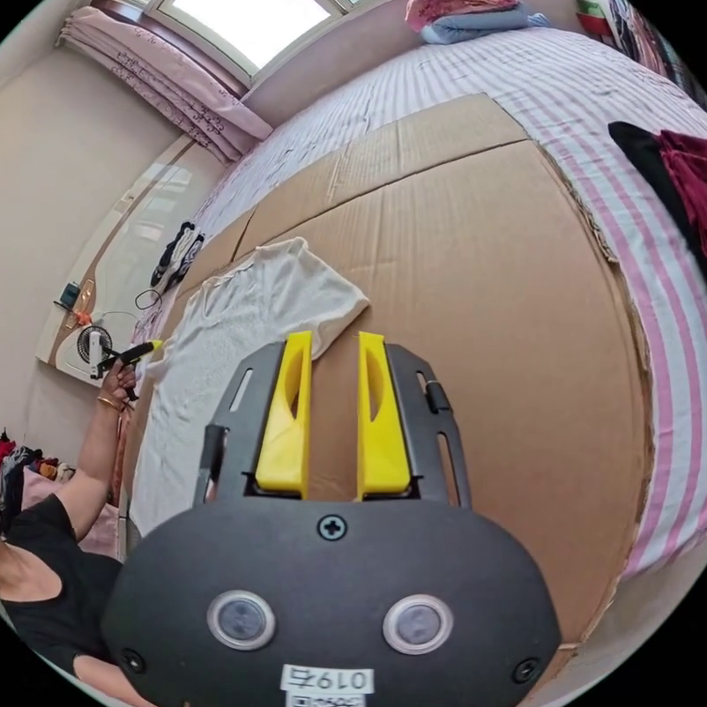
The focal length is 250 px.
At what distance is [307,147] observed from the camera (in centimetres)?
84.9

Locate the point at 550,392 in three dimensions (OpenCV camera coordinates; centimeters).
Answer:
(15.7, 3.3, 16.3)

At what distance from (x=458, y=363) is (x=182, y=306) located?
3.400 feet

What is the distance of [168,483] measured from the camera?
424 millimetres

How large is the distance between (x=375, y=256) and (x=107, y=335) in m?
1.50

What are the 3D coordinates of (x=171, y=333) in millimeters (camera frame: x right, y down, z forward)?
(-712, -70, 811)

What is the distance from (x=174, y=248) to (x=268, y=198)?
2.565ft

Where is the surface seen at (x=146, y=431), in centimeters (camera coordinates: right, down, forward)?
(-66.0, 26.7, 60.9)

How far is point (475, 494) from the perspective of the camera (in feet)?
0.55

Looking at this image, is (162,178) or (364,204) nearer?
(364,204)

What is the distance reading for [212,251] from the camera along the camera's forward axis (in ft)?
2.86

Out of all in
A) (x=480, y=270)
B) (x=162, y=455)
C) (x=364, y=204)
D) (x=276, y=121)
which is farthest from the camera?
(x=276, y=121)

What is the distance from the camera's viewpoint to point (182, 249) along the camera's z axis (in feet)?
3.58

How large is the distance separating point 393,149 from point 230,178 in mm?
1886

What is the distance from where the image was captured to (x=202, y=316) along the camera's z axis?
618 millimetres

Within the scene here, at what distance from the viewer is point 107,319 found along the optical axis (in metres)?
1.13

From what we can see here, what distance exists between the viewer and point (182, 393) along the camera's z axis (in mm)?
514

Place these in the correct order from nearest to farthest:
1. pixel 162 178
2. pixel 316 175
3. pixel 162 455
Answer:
1. pixel 162 455
2. pixel 316 175
3. pixel 162 178

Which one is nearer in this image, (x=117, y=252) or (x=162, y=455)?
(x=162, y=455)

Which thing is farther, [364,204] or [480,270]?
[364,204]

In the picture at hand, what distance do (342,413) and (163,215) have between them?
7.382 ft

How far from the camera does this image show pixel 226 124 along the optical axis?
151.1cm

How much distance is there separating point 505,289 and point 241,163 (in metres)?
2.42
